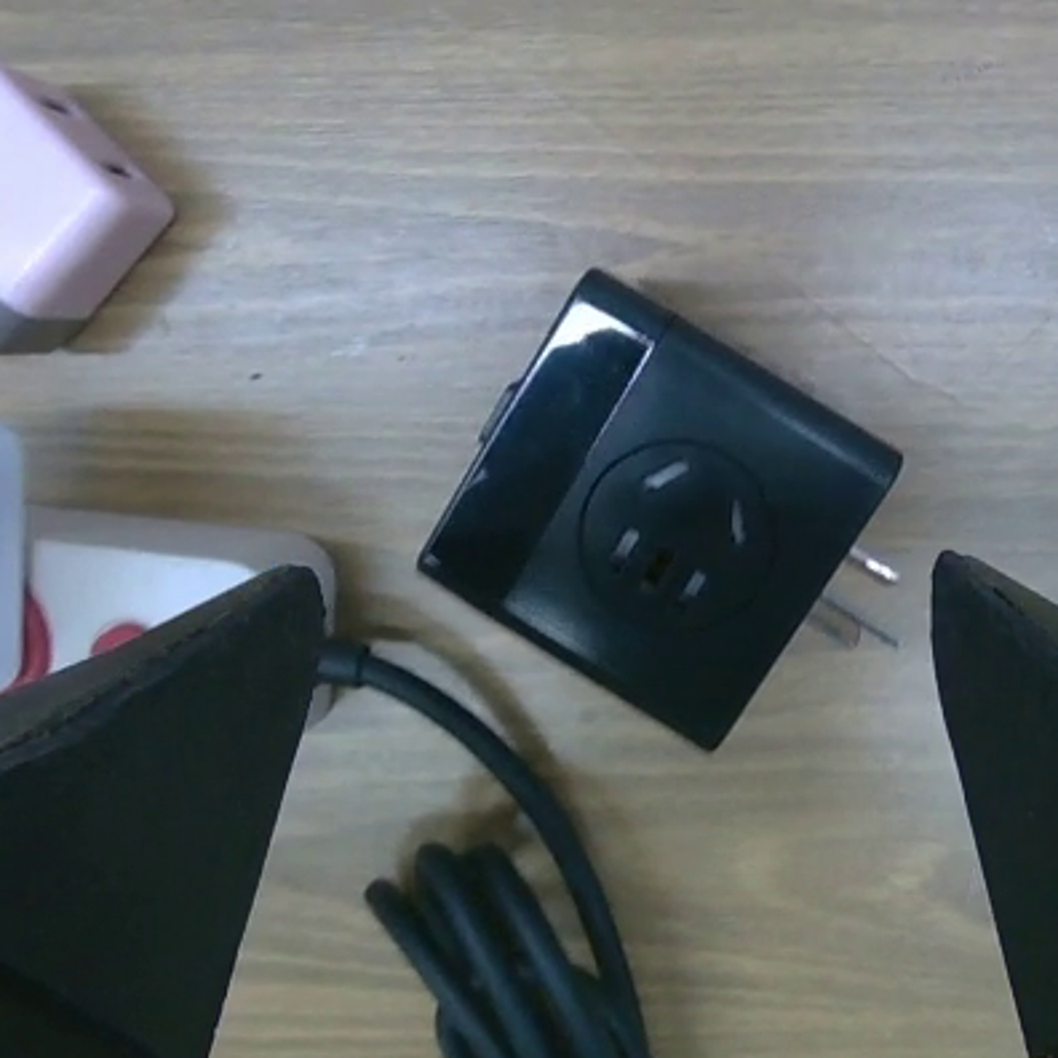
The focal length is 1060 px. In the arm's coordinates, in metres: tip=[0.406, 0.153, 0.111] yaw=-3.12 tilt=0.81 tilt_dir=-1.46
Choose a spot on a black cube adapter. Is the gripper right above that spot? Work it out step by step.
Black cube adapter: at (661, 511)
Going straight down, the gripper lands at: (642, 554)
Gap right in the image ≈ 0.003 m
Gap up in the image ≈ 0.007 m
Image right, in the arm's axes = (cos(yaw), sin(yaw)) = (cos(-3.12), sin(-3.12)) = (-1.000, -0.022)
Image up, in the arm's axes = (-sin(yaw), cos(yaw)) = (0.022, -1.000)
Move = gap right * image right + gap up * image up = 0.003 * (-1.000, -0.022) + 0.007 * (0.022, -1.000) = (-0.003, -0.007) m
Target = tip + move = (0.406, 0.153) + (-0.003, -0.007) = (0.403, 0.146) m
Distance to move = sqrt((-0.003)^2 + (-0.007)^2) = 0.008 m
Lined up (within 0.02 m)? 0.008 < 0.02, so yes
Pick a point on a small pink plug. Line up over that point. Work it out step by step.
Small pink plug: at (14, 215)
Going straight down, the gripper lands at: (642, 554)
Gap right in the image ≈ -0.129 m
Gap up in the image ≈ 0.063 m
Image right, in the arm's axes = (cos(yaw), sin(yaw)) = (cos(-3.12), sin(-3.12)) = (-1.000, -0.022)
Image up, in the arm's axes = (-sin(yaw), cos(yaw)) = (0.022, -1.000)
Move = gap right * image right + gap up * image up = -0.129 * (-1.000, -0.022) + 0.063 * (0.022, -1.000) = (0.130, -0.060) m
Target = tip + move = (0.406, 0.153) + (0.130, -0.060) = (0.536, 0.093) m
Distance to move = sqrt(0.130^2 + (-0.060)^2) = 0.143 m
Lined up before the move (within 0.02 m)? 0.143 >= 0.02, so no
